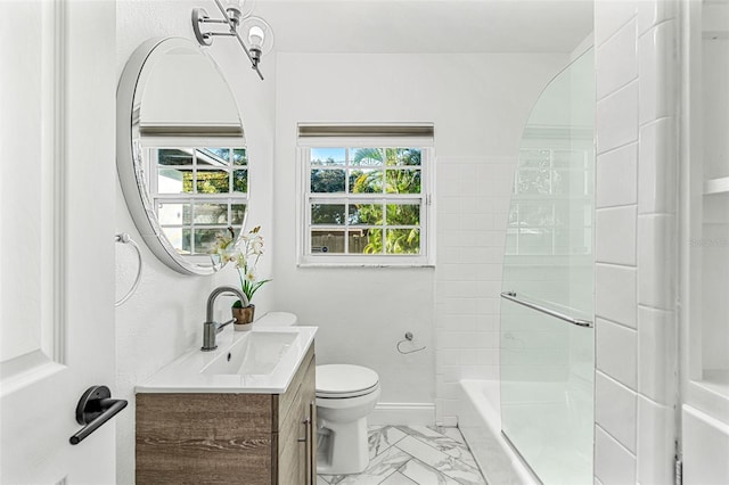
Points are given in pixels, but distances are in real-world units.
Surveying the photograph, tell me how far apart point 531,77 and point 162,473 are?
299 centimetres

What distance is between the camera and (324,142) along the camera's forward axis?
2.79m

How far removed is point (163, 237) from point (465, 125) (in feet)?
7.01

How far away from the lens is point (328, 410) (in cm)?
205

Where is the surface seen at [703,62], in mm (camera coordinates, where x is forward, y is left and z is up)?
(579, -495, 264)

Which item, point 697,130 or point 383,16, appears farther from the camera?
point 383,16

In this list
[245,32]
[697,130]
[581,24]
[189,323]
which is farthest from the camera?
[581,24]

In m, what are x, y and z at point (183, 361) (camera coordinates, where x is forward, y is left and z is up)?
(1.39, 0.63, -0.42)

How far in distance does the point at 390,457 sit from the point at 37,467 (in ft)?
6.83

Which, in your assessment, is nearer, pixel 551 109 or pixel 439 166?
pixel 551 109

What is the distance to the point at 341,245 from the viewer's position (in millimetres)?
2854

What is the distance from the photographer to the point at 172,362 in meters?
1.38

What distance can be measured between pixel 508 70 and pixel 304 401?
99.0 inches

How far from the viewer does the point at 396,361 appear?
107 inches

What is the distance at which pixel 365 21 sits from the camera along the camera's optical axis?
7.72 ft

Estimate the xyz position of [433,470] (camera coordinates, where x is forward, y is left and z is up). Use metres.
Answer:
(2.16, -0.38, -1.24)

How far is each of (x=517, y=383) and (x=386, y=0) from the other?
82.5 inches

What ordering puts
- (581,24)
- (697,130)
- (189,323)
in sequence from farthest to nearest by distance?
(581,24) → (189,323) → (697,130)

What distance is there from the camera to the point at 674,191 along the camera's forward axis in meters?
0.61

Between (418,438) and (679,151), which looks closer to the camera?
(679,151)

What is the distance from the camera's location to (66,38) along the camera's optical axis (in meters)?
0.60

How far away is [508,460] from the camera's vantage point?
5.83 ft

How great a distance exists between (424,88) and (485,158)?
65 cm
